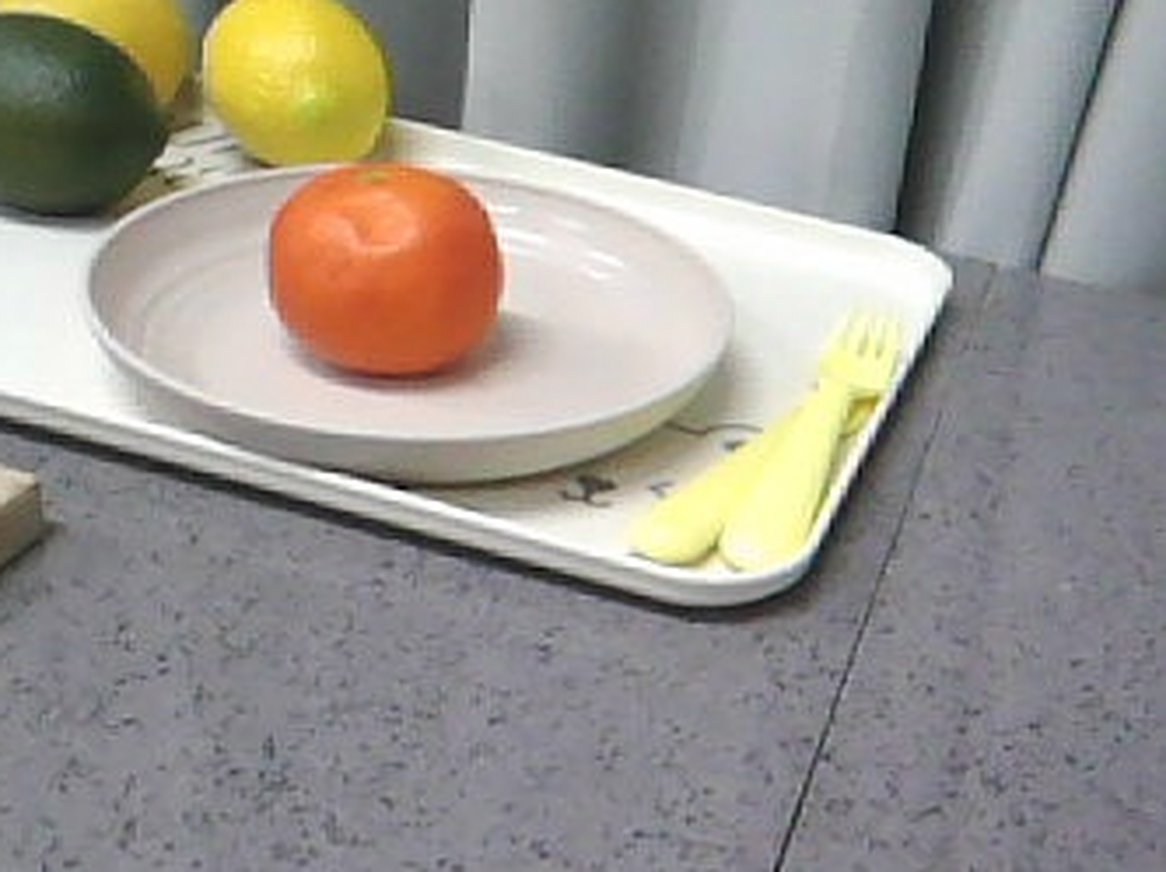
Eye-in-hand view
the orange at (383, 246) grasp width: 6.8 cm
farthest of the orange at (383, 246) and the plate at (611, 327): The plate
